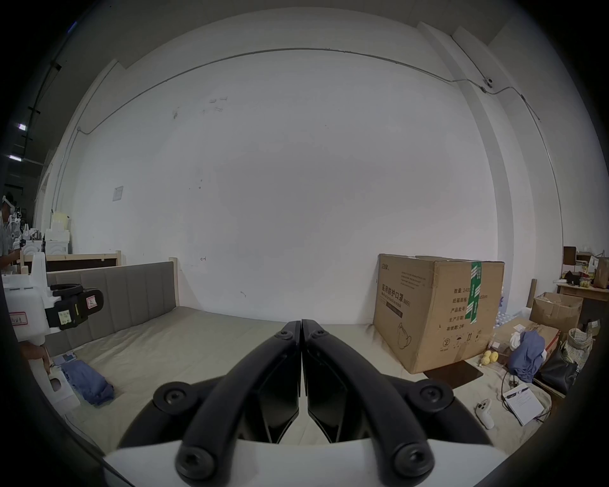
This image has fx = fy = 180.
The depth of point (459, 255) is 113.0 cm.
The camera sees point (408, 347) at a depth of 63.6 cm.
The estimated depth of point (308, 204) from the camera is 118.1 cm.
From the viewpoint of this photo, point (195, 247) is 120.3 cm away.
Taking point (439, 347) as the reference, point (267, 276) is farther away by 64.4 cm.
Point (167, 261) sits 108.9 cm from the camera.
